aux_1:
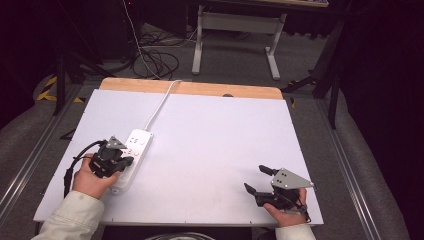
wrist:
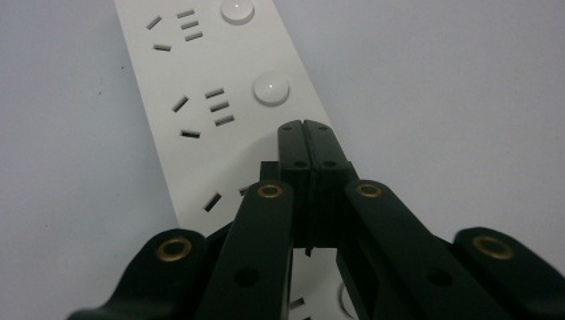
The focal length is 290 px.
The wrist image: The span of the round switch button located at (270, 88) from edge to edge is 0.6 inches.
